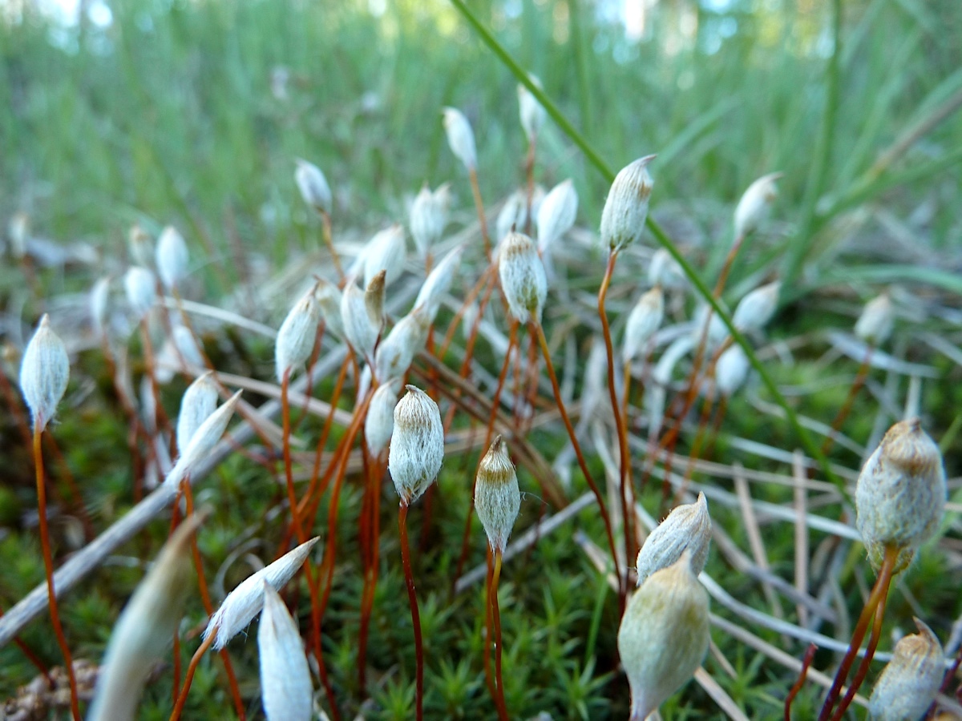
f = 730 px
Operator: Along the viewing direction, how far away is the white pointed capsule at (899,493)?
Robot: 3.6 centimetres
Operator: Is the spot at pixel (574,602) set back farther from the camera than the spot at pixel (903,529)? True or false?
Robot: true
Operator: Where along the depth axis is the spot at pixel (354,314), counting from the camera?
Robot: 5.2 centimetres
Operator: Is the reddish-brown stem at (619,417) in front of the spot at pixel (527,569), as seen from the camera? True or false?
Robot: true
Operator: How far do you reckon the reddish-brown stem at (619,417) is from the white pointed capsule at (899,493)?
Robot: 1.9 centimetres
